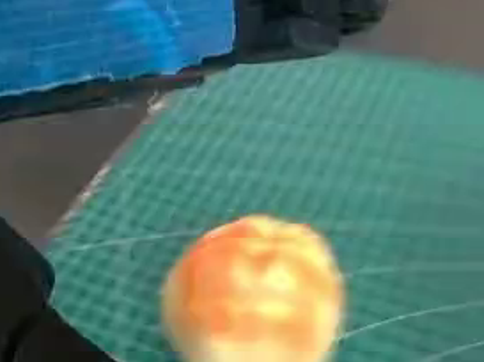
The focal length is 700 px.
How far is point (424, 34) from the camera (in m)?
1.504
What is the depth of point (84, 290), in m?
0.332
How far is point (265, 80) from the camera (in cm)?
43.2
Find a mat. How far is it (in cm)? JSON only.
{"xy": [468, 268], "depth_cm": 32.1}
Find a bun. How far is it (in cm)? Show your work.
Location: (256, 306)
Edges: (174, 352), (339, 269)
Span in pixels = sqrt((339 - 174)^2 + (352 - 269)^2) = 185 px
True span: about 7.5 cm
Depth = focal length * true span / span in pixels = 700 * 7.5 / 185 = 28.4 cm
